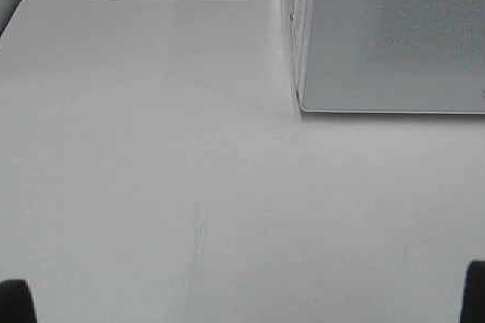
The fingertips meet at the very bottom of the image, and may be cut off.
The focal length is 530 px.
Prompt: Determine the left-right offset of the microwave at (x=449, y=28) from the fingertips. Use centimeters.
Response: Right 17.7 cm.

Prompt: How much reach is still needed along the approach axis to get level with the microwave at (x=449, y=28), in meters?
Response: 0.382 m.

